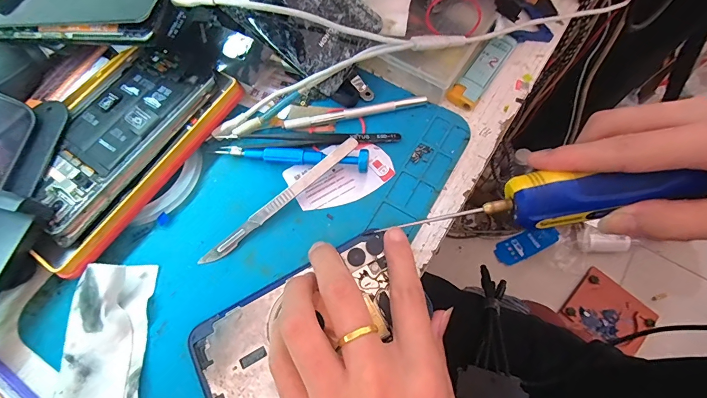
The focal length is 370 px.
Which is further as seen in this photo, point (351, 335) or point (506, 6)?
point (506, 6)

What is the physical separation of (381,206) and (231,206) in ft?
0.356

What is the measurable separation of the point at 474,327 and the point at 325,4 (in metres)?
0.379

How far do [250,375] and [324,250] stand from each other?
8.4 cm

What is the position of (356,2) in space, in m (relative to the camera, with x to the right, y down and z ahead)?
(0.002, -0.146, 0.271)

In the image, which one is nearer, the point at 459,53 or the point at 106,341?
the point at 106,341

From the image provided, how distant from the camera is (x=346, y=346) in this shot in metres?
0.180

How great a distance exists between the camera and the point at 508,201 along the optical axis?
0.759ft

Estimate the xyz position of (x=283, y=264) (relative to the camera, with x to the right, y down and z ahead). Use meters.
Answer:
(-0.047, 0.044, 0.246)

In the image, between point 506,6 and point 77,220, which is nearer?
point 77,220

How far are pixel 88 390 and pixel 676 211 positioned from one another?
1.138 feet

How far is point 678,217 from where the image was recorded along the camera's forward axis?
0.194 m

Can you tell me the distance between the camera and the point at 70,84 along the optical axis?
0.285m

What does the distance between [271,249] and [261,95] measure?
131 mm

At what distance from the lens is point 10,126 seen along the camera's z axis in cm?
25.0

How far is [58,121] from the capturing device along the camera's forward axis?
0.884 feet

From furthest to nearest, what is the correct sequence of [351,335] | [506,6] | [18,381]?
[506,6], [18,381], [351,335]

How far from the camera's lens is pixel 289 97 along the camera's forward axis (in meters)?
0.276

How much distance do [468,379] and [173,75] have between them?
404mm

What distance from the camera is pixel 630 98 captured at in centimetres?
104.6

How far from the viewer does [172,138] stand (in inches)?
10.71

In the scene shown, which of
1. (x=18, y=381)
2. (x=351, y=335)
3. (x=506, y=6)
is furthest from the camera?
(x=506, y=6)

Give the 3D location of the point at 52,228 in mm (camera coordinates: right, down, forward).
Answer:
(-197, 19, 240)
